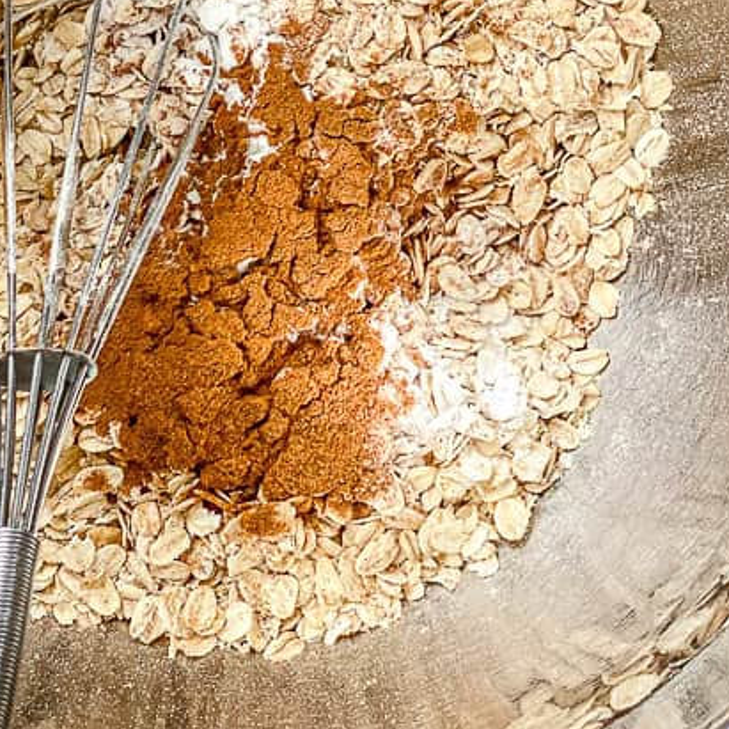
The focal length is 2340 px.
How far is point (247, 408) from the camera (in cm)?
44.9
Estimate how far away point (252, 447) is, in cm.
44.9
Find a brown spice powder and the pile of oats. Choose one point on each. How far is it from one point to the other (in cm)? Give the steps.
Brown spice powder: at (268, 300), depth ≈ 45.3 cm
Pile of oats: at (373, 15), depth ≈ 46.4 cm
Difference across the image ≈ 6.0 cm
Depth difference = 46.4 - 45.3 = 1.1 cm
Distance = sqrt(difference across the image^2 + depth difference^2) = sqrt(6.0^2 + 1.1^2) = 6.1 cm
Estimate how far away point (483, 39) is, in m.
0.46
